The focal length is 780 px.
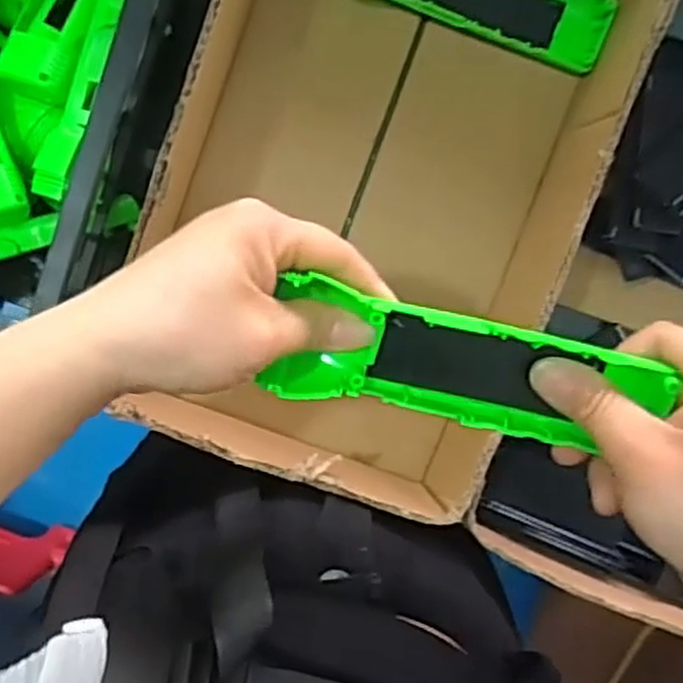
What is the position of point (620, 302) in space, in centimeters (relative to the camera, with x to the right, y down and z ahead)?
(16.7, -2.2, 49.7)

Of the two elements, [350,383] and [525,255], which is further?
[525,255]

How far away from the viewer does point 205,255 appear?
269 millimetres

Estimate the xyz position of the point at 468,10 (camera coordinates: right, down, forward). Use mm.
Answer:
(70, -189, 471)

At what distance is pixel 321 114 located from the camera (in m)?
0.48

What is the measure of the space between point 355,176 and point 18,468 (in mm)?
292

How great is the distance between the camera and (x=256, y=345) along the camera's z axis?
0.28 metres

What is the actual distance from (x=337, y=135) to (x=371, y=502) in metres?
0.22

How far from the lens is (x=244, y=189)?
1.569 ft

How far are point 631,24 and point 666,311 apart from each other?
166 millimetres

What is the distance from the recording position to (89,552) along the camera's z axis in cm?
39.9

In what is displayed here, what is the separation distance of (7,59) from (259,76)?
0.15 meters

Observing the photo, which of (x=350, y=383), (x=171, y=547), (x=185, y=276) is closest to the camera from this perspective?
(x=185, y=276)

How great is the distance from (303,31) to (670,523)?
0.34 metres

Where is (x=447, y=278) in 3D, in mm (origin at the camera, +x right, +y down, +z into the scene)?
(63, -38, 495)

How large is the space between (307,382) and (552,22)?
0.958 feet

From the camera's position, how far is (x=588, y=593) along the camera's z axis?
448mm

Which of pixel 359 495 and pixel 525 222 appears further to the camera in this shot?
pixel 525 222

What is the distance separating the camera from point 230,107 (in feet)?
1.55

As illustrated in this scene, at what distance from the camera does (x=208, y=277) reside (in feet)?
0.87

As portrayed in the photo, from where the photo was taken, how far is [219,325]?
0.27 m

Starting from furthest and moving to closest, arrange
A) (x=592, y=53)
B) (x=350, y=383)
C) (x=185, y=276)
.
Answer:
1. (x=592, y=53)
2. (x=350, y=383)
3. (x=185, y=276)

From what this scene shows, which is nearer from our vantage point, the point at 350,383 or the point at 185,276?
the point at 185,276
